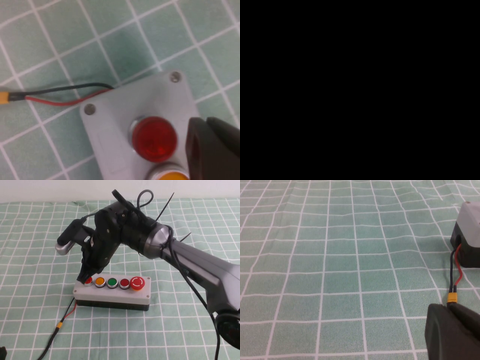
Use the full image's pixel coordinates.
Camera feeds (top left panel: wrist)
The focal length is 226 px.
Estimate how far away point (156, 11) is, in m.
0.211
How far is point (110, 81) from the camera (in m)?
0.205
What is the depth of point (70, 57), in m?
0.205
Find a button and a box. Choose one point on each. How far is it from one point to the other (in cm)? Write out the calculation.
Button: at (153, 138), depth ≈ 12.7 cm
Box: at (108, 123), depth ≈ 14.2 cm
Difference in the image plane ≈ 2.7 cm
Depth difference = 14.2 - 12.7 = 1.5 cm
Total distance = sqrt(difference in the image plane^2 + depth difference^2) = sqrt(2.7^2 + 1.5^2) = 3.1 cm
